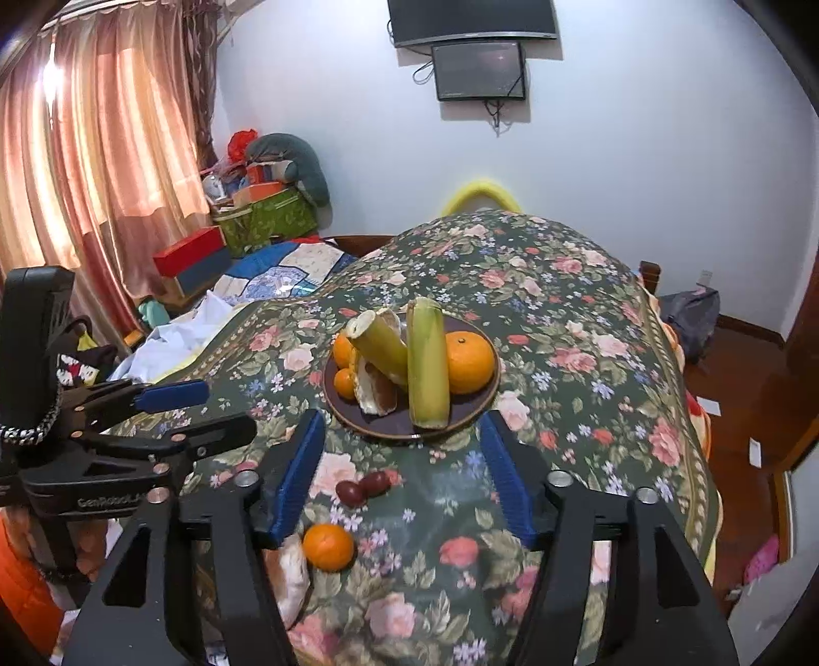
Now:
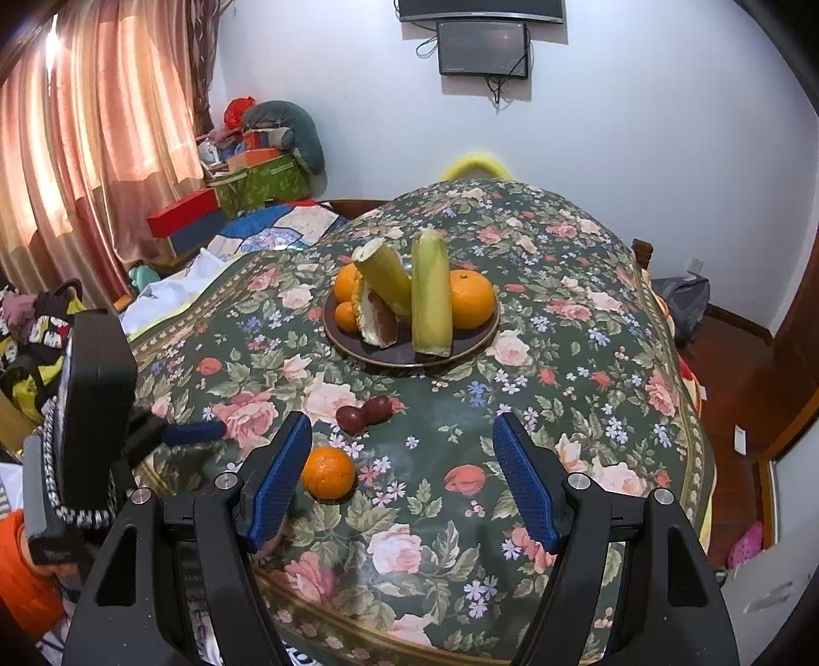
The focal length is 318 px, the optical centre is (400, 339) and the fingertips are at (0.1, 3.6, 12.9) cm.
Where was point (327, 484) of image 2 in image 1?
[328, 559]
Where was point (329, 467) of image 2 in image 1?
[329, 543]
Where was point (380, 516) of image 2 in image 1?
[377, 585]
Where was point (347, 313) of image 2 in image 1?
[346, 381]
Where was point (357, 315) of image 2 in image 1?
[354, 386]
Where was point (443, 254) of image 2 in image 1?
[438, 323]
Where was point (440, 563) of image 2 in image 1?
[432, 629]
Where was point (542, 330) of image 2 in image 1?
[544, 388]
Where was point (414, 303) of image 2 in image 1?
[410, 377]
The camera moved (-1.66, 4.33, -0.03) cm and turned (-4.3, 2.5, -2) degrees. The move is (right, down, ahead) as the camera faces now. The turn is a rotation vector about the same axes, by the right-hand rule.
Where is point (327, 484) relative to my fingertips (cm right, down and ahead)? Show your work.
In image 1: (328, 559)
Lens distortion: too large to triangulate
Depth by eye ≈ 18.4 cm
Right of the camera ≈ -4.7 cm
Down from the camera ≈ 9.3 cm
Offset = (right, down, depth) - fingertips = (-4.7, 9.3, 18.4) - (0.1, 3.6, 12.9) = (-4.8, 5.7, 5.5) cm
Would closing now pinch that exact spot? no
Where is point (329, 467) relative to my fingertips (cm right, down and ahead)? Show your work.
In image 1: (329, 543)
Lens distortion: too large to triangulate
Depth by eye ≈ 18.8 cm
Right of the camera ≈ -4.5 cm
Down from the camera ≈ 8.2 cm
Offset = (right, down, depth) - fingertips = (-4.5, 8.2, 18.8) - (0.1, 3.6, 12.9) = (-4.6, 4.6, 5.9) cm
Would closing now pinch that exact spot? no
